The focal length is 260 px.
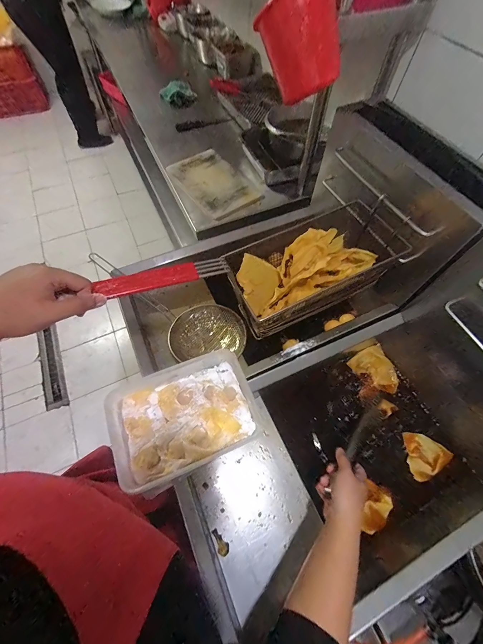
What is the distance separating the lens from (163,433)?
470 mm

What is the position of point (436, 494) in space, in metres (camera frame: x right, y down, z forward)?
(0.414, 0.368, 0.558)

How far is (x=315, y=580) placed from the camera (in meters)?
0.342

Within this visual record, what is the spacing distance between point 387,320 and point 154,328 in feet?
1.860

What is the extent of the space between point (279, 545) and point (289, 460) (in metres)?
0.141

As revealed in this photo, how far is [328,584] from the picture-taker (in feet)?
1.096

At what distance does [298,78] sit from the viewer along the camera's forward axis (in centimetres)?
53.9

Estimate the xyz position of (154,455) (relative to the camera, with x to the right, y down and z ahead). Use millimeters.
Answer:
(-149, 229, 449)

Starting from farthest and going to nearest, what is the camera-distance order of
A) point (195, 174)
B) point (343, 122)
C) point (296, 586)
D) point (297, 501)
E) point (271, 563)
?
point (195, 174), point (343, 122), point (297, 501), point (271, 563), point (296, 586)

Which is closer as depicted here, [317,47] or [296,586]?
[296,586]

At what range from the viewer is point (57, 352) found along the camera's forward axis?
4.668ft

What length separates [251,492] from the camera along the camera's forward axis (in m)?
0.523

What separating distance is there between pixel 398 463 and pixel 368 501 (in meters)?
0.113

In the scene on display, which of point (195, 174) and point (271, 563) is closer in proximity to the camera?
point (271, 563)

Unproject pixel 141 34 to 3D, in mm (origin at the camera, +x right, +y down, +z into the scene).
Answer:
(-662, -1913, 1744)

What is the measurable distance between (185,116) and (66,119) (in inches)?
68.80

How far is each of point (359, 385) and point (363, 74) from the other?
0.787 metres

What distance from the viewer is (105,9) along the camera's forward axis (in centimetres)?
156.2

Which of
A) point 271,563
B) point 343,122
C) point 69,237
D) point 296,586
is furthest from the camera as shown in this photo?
point 69,237

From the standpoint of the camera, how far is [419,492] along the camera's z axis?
0.567m

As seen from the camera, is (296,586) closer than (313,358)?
Yes

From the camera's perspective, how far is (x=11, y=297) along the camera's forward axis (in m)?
0.283

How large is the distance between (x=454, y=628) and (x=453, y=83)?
119.0 cm
